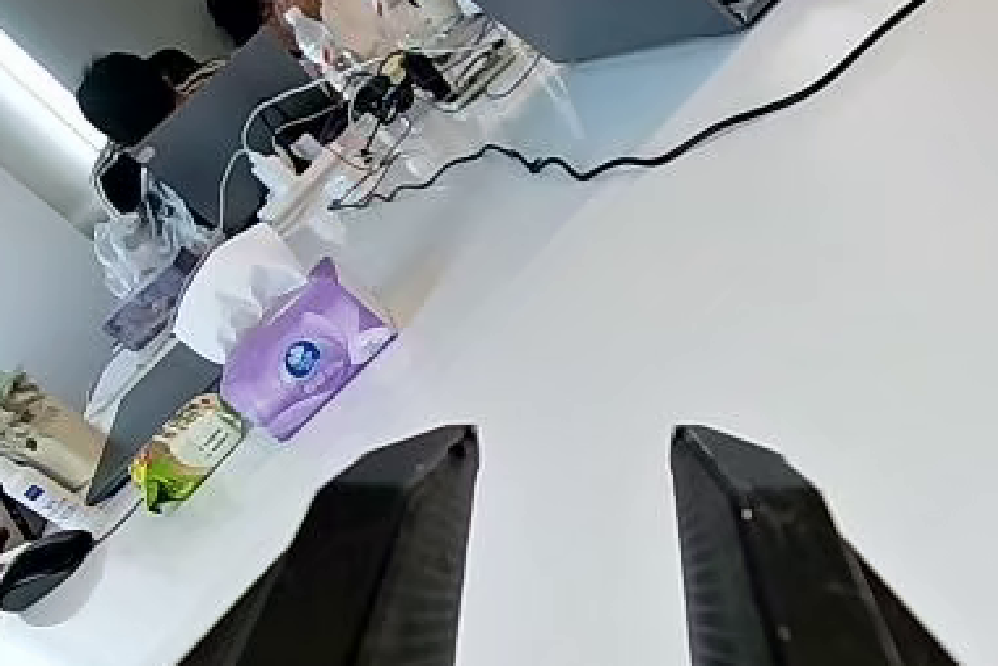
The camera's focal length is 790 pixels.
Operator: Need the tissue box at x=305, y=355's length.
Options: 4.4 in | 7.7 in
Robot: 4.4 in
